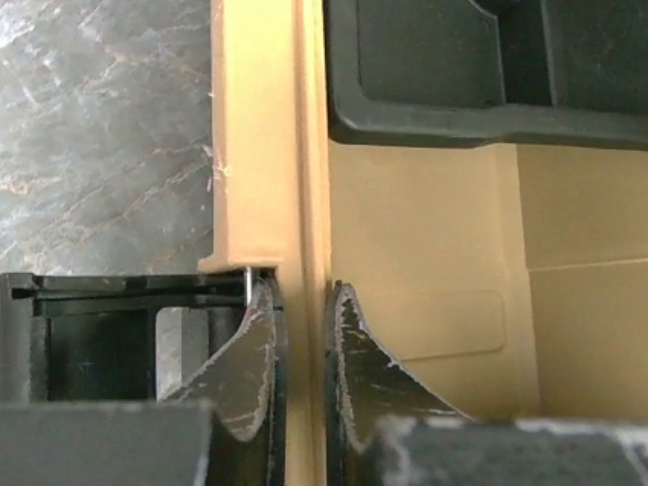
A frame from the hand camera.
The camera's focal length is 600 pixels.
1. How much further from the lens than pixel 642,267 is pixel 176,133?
Just about 2.0 in.
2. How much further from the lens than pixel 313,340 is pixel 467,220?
Just about 7.5 in.
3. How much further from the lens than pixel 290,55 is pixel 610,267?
Just about 4.9 in.
